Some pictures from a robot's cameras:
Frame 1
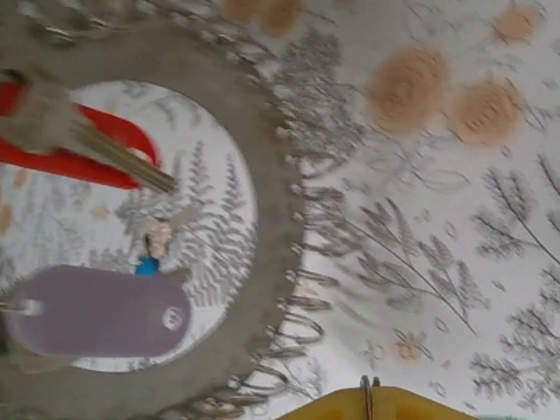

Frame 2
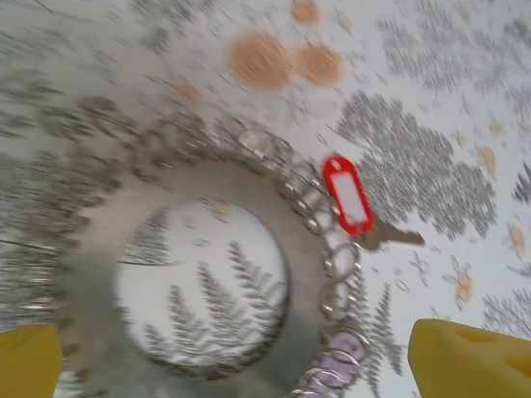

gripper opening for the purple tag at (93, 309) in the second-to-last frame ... 0.9 inches.
